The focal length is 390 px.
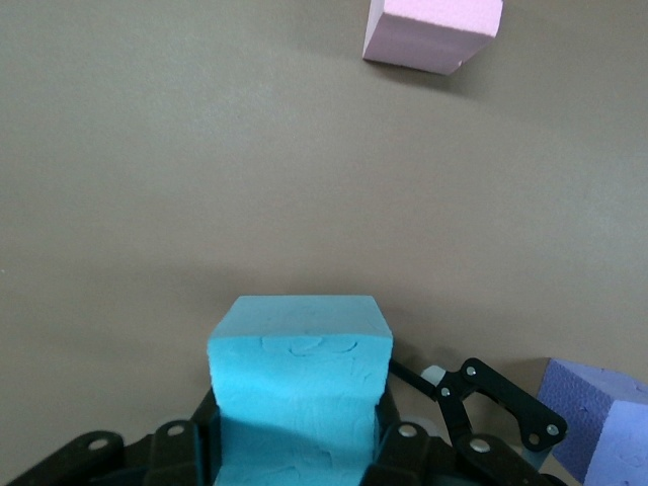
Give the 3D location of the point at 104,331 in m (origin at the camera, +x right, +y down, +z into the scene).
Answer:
(-0.150, 0.057, 0.263)

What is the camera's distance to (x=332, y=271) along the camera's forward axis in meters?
0.270

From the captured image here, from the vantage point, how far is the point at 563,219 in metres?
0.277

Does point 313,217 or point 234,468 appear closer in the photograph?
point 234,468

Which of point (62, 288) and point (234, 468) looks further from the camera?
point (62, 288)

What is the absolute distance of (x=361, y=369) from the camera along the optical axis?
5.10 inches

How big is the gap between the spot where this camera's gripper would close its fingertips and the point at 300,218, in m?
0.129

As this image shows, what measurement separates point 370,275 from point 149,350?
0.160m

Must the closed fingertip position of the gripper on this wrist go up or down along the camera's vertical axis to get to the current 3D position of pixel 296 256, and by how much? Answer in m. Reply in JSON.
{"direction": "up", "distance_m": 0.056}

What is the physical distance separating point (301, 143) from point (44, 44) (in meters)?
0.166

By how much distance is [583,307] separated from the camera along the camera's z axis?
288 mm

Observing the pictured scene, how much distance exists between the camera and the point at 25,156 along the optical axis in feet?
0.802

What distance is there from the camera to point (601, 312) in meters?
0.290

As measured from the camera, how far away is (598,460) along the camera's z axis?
233mm

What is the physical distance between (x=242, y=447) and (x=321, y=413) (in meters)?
0.029

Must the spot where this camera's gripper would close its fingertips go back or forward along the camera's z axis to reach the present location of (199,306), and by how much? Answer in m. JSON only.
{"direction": "forward", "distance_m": 0.102}

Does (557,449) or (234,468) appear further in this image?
(557,449)

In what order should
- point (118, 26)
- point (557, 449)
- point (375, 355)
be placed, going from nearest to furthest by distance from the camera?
point (375, 355) → point (118, 26) → point (557, 449)

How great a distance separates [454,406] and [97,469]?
0.605 feet

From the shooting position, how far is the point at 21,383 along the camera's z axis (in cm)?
26.3

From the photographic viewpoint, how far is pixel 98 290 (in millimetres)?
259

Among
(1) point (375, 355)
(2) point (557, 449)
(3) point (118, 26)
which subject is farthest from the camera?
(2) point (557, 449)

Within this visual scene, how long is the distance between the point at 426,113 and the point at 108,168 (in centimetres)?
21.0

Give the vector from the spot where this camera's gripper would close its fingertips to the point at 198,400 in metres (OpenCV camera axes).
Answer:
(-0.080, 0.045, 0.110)

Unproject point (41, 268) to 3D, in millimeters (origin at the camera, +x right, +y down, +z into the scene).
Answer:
(-187, 14, 254)

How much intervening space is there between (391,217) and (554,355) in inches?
6.46

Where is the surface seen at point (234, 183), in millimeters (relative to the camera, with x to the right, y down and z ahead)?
(-61, -42, 257)
